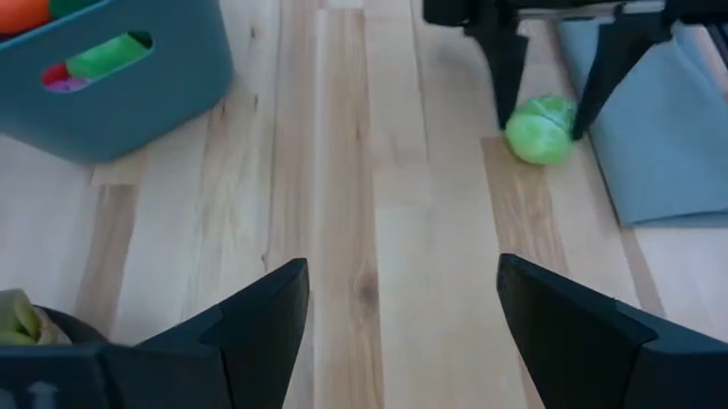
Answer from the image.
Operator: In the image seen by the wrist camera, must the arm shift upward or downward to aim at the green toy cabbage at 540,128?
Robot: up
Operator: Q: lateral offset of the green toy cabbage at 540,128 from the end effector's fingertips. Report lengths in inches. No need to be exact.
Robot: 4 inches to the right
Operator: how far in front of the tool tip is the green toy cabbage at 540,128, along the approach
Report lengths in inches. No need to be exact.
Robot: 7 inches
